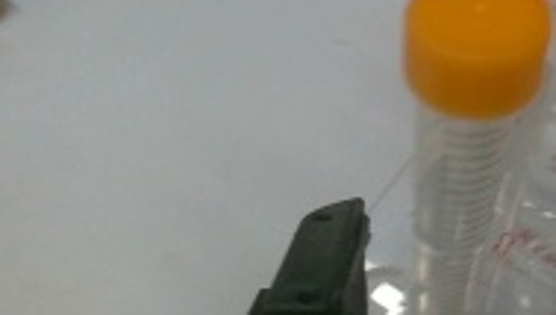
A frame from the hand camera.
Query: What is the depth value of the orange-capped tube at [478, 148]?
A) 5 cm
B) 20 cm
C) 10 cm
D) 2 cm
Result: C
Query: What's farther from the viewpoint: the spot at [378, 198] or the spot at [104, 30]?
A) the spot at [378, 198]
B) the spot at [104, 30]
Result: B
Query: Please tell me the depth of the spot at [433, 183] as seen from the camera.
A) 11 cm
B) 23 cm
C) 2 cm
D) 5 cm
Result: A
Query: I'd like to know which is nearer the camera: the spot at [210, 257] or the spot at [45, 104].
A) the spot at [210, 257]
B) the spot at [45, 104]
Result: A
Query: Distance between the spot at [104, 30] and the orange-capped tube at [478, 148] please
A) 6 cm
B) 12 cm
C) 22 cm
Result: C
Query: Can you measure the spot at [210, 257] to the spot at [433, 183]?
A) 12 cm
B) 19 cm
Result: A
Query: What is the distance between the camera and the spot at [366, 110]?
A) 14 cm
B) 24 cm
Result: B
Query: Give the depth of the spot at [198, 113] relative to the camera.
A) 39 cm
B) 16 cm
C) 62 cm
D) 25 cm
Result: D
